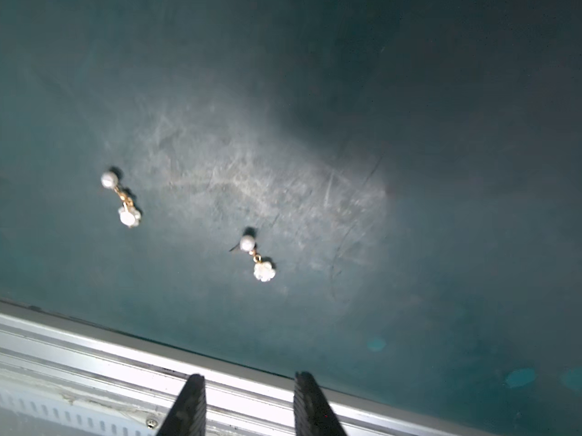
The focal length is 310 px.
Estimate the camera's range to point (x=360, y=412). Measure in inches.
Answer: 9.1 inches
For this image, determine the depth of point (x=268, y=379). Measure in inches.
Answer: 8.6 inches
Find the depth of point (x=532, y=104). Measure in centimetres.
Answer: 13.8 centimetres
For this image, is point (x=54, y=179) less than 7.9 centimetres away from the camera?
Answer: no
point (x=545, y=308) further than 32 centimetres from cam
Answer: no
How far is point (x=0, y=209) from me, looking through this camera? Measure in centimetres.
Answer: 15.7 centimetres
